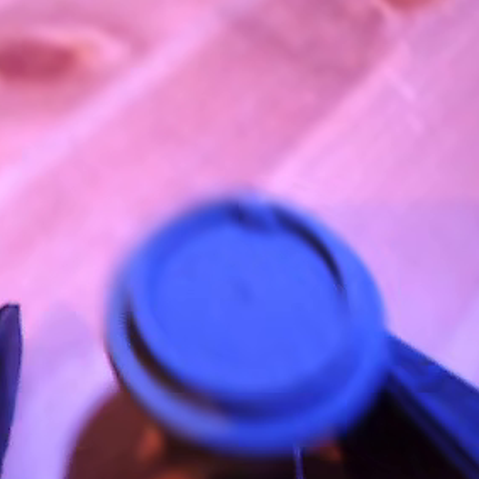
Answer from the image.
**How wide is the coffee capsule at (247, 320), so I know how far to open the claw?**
3.4cm

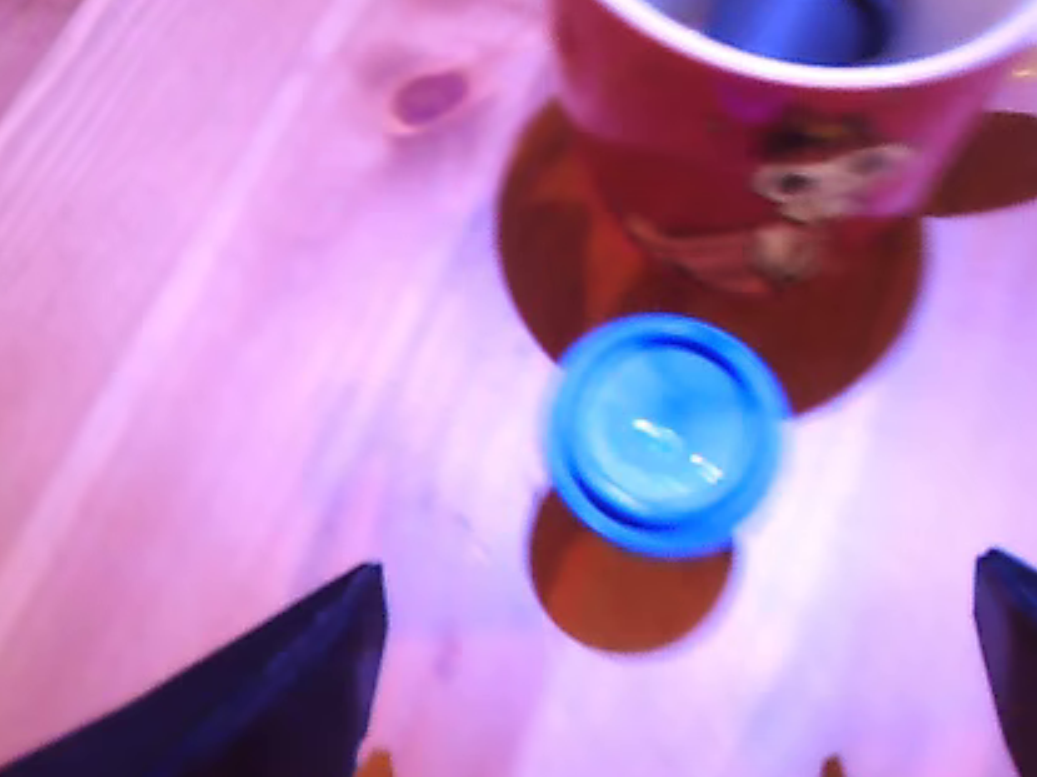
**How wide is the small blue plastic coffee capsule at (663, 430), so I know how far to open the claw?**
3.2cm

